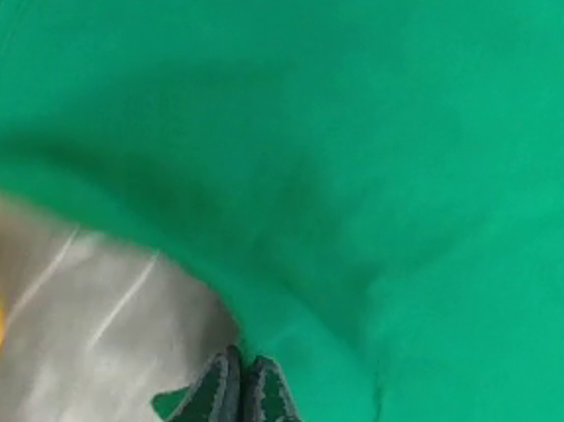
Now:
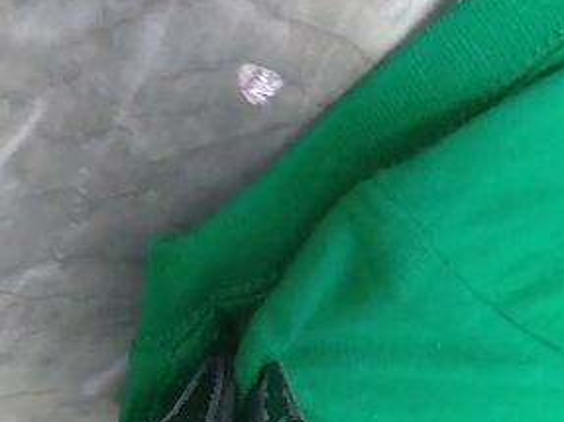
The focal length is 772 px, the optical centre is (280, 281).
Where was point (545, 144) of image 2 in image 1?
out of view
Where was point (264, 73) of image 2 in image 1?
out of view
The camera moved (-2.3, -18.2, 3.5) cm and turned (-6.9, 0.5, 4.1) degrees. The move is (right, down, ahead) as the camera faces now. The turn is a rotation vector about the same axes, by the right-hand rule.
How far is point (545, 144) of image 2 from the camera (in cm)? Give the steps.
Match in image 1: out of view, so can't triangulate
Estimated depth ≈ 14.7 cm
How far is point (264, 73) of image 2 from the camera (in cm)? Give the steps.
Match in image 1: out of view, so can't triangulate
Estimated depth ≈ 12.3 cm
